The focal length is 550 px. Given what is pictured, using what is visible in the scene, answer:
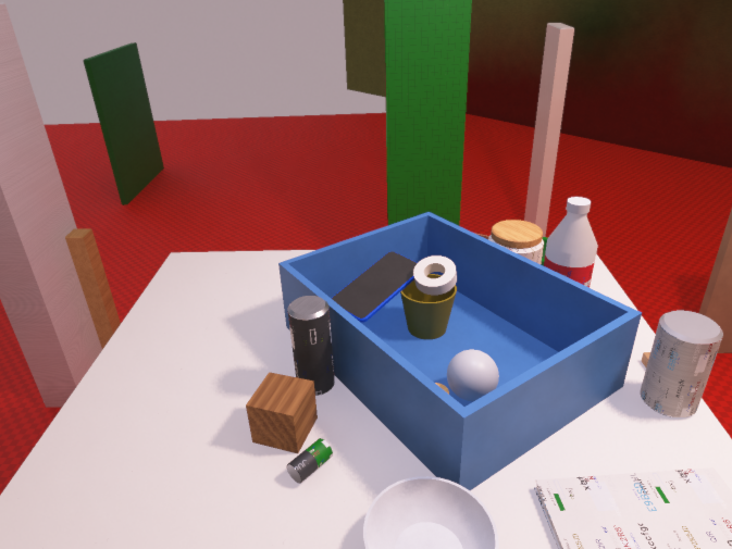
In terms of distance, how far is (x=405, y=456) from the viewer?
0.660 meters

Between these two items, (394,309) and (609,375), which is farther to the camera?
(394,309)

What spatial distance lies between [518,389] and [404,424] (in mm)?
147

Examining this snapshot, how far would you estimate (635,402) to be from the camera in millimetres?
726

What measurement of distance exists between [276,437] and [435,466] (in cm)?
19.1

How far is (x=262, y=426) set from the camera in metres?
0.662

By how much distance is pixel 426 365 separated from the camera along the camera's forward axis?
2.612 feet

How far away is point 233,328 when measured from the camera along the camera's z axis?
894mm

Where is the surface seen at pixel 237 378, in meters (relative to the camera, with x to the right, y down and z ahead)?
(-0.185, 0.150, 0.788)

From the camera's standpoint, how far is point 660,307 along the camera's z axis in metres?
2.218

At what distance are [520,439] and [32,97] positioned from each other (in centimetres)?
161.9

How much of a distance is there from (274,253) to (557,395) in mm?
648

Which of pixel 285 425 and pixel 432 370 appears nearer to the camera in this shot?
pixel 285 425

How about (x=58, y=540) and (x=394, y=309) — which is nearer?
(x=58, y=540)

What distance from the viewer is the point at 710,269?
8.064 feet

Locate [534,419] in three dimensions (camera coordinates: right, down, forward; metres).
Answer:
(0.192, 0.165, 0.637)

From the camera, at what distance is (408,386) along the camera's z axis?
620 mm
